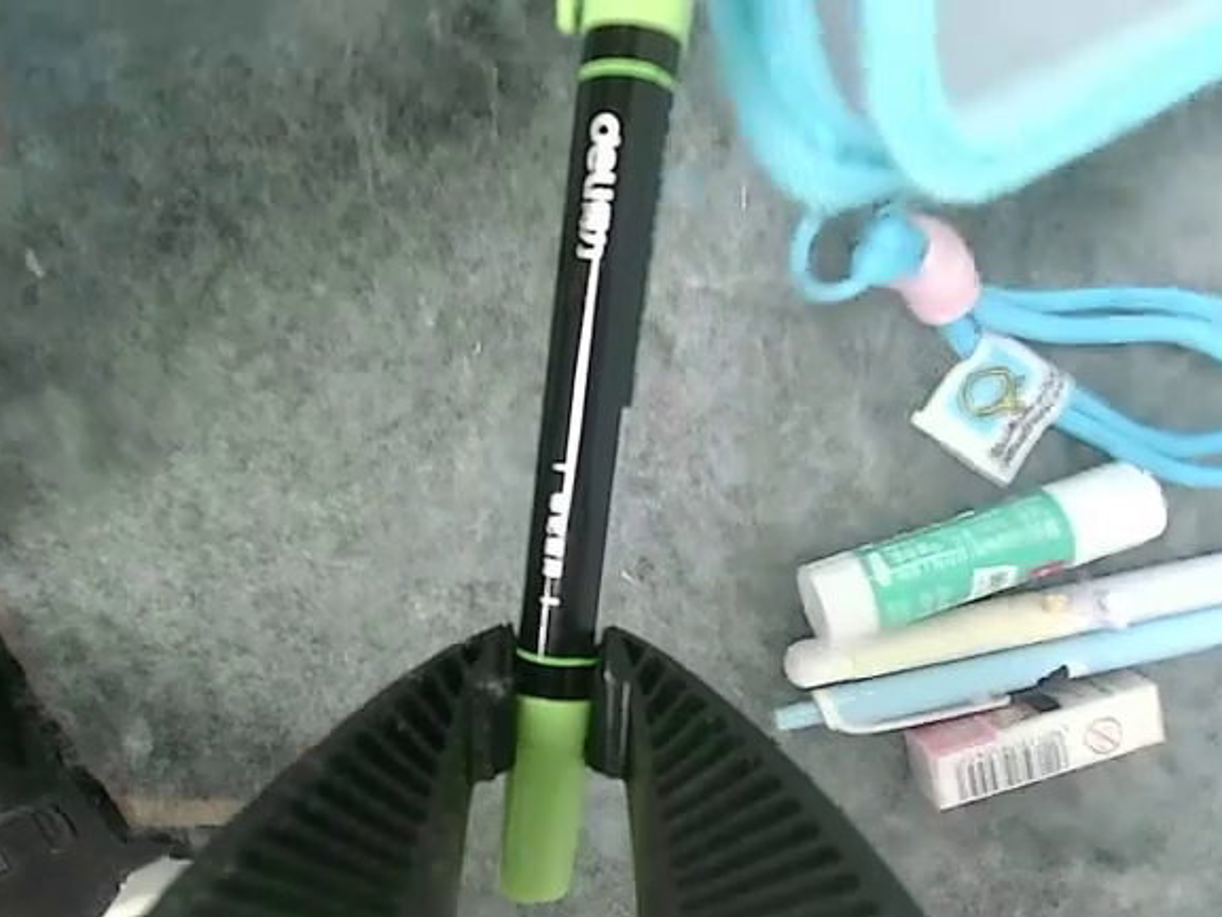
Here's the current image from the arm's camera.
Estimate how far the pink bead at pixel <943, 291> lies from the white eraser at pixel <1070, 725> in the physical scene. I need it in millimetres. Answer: 111
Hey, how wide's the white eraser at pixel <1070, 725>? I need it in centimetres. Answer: 2.0
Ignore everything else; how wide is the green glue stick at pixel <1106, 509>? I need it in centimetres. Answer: 2.0
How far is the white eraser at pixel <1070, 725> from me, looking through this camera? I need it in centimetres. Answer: 23.7
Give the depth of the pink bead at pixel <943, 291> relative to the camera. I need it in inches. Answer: 8.6
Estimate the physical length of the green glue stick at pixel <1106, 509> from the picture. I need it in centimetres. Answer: 8.6
